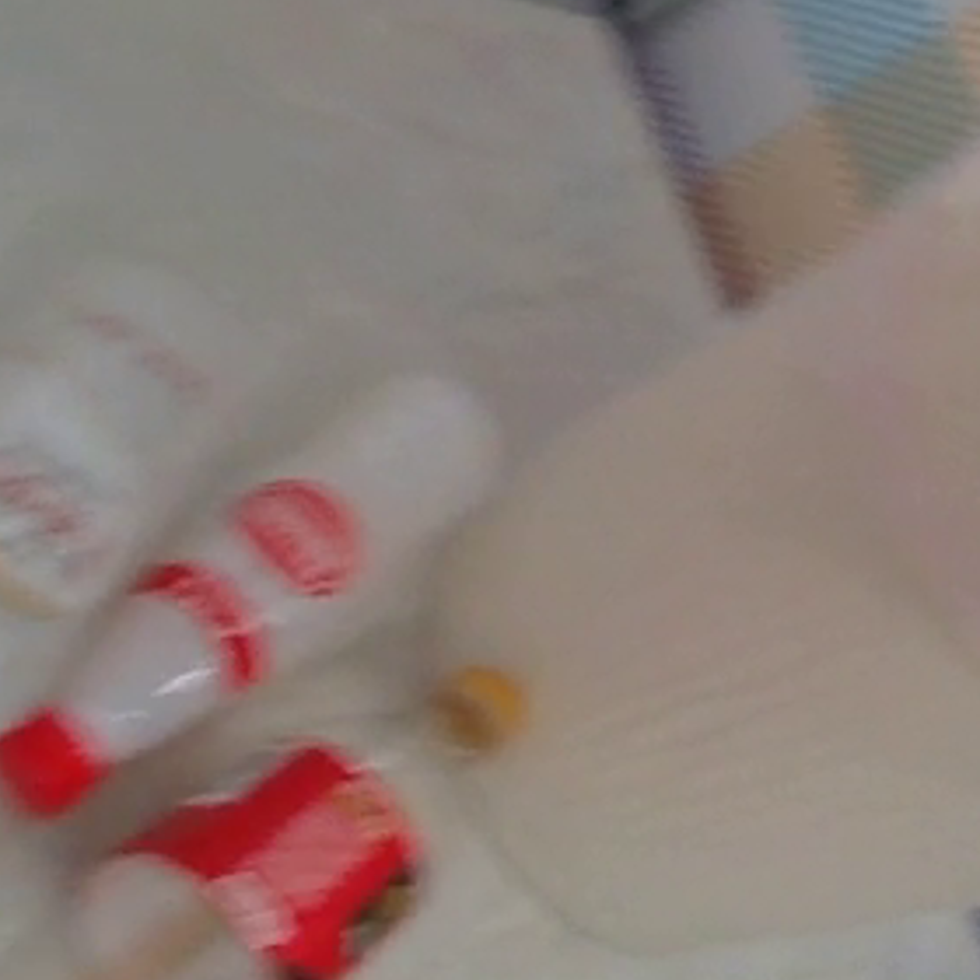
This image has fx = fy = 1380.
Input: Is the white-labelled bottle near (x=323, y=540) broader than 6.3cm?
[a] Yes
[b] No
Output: b
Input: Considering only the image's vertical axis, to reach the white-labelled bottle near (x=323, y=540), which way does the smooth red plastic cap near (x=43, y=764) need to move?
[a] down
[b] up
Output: b
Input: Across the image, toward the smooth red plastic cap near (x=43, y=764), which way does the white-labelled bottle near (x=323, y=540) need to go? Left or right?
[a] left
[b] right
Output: a
